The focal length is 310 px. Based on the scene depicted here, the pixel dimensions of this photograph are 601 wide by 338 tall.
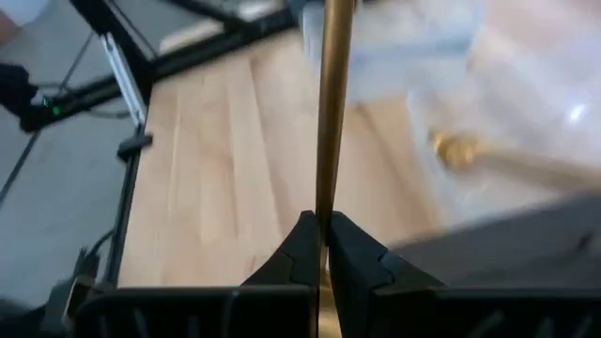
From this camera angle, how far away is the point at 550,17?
0.410 meters

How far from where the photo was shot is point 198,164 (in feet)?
1.380

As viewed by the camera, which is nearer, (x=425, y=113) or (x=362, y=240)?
(x=362, y=240)

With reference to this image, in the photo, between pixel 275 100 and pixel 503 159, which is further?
pixel 275 100

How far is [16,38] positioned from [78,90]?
4471 mm

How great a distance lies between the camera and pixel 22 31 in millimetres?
3797

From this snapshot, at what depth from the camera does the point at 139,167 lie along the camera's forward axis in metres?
0.452

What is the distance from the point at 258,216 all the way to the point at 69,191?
1.825 metres

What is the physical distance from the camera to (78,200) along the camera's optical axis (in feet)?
5.301

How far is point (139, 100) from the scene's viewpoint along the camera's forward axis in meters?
0.530

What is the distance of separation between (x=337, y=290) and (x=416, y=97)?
1.155 feet

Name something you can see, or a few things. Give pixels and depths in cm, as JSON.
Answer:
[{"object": "slim shiny gold metal spoon", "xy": [334, 103], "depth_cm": 7.6}]

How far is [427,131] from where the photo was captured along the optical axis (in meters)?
0.350

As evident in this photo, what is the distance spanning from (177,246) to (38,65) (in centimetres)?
365.8

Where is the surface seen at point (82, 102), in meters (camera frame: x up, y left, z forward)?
(0.132, 0.422, 0.590)

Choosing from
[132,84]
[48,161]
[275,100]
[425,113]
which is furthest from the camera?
[48,161]

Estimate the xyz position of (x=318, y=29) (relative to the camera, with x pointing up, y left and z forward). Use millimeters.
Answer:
(203, -30, 436)

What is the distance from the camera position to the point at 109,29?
50.0 centimetres
